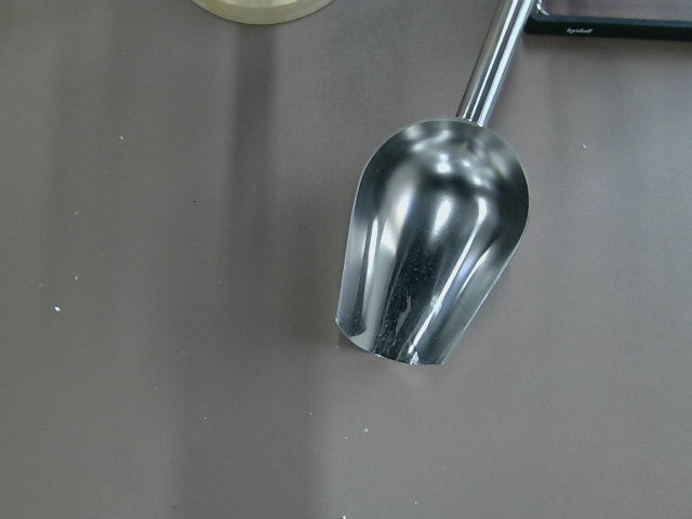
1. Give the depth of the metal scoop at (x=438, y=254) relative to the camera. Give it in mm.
298 millimetres
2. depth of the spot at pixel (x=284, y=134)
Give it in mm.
326 millimetres
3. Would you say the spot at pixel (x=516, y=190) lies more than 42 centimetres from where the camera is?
Nope
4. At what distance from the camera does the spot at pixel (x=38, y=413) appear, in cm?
32.0 centimetres
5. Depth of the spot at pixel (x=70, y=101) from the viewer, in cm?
33.3 centimetres
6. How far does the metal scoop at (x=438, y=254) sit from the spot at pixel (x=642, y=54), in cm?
19.0 centimetres
